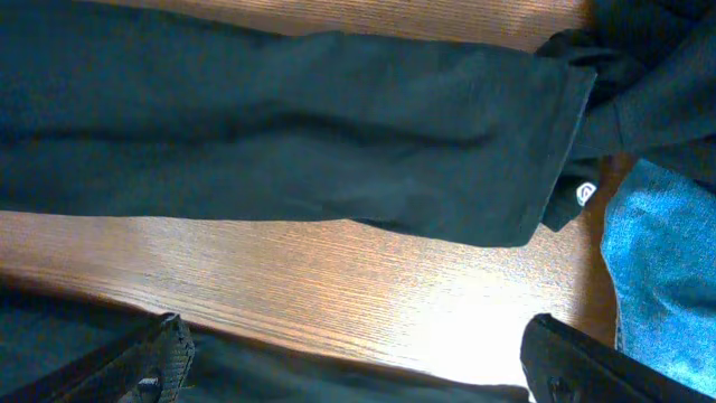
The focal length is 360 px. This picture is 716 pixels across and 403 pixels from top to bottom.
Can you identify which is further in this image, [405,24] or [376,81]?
[405,24]

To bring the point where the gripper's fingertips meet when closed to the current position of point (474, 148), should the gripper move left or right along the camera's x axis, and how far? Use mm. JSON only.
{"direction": "right", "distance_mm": 78}

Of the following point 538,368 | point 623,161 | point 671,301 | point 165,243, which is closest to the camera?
point 538,368

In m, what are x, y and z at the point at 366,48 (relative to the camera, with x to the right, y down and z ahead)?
(0.007, -0.097, 0.231)

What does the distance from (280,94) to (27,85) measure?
20.3cm

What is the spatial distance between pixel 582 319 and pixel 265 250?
0.260 m

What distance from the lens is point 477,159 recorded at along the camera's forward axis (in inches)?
9.28

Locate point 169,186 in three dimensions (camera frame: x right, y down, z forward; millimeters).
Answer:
(-142, -11, 277)

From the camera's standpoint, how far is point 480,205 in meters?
0.249

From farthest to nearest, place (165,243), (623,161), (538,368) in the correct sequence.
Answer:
(165,243)
(623,161)
(538,368)

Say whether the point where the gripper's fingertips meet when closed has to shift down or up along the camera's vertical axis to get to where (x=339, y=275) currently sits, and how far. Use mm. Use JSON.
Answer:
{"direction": "down", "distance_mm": 27}

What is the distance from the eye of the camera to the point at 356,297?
29.9 cm

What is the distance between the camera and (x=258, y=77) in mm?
253

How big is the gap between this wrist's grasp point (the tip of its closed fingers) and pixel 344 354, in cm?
23.4

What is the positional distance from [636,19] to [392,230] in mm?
211

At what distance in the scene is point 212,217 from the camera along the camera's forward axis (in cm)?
28.8

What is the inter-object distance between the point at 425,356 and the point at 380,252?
9.7 centimetres

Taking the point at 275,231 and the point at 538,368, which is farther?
the point at 275,231

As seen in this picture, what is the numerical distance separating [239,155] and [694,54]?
283 mm

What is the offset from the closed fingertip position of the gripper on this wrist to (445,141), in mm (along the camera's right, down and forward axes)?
(60, -73, 143)

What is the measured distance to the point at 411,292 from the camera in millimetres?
294

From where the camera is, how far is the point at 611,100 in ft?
0.695

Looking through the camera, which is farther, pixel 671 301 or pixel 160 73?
pixel 160 73

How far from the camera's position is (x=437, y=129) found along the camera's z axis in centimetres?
23.8

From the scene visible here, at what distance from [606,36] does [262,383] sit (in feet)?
1.219

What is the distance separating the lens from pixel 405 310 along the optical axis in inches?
11.69

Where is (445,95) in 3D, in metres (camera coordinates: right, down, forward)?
(0.057, -0.065, 0.227)
